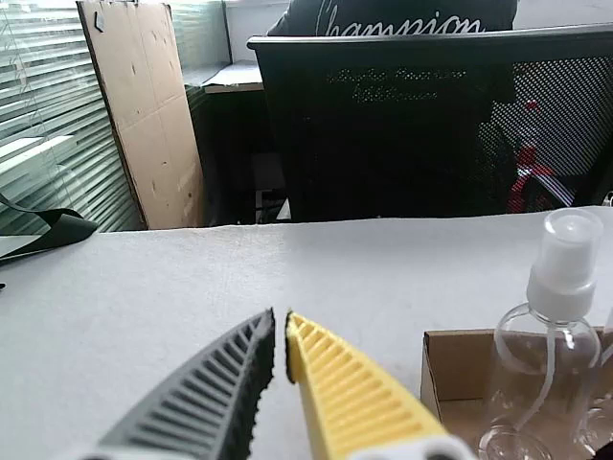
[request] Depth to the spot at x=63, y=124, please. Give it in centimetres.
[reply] 98.2 centimetres
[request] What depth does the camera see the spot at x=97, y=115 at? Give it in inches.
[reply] 42.7 inches
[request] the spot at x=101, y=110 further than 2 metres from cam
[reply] no
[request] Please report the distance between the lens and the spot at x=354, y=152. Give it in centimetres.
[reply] 61.3 centimetres
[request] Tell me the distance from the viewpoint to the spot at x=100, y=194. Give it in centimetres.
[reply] 111.0 centimetres
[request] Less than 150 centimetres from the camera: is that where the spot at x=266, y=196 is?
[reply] no
